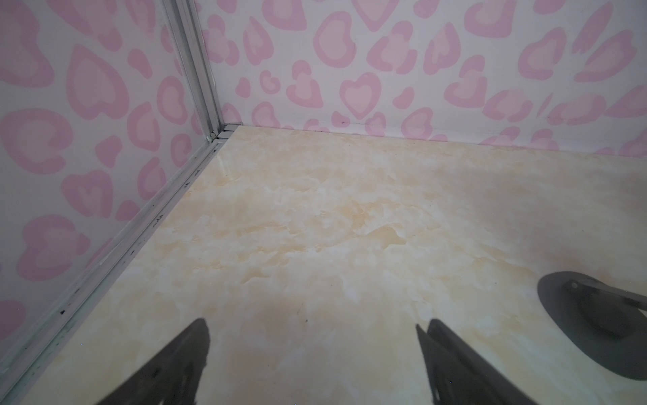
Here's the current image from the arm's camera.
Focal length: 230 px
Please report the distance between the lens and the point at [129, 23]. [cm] 29.9
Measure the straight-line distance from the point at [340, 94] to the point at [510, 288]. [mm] 359
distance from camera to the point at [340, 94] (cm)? 41.7
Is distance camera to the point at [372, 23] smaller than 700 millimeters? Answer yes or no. yes
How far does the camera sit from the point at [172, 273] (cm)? 22.5
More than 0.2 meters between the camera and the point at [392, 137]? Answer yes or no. yes
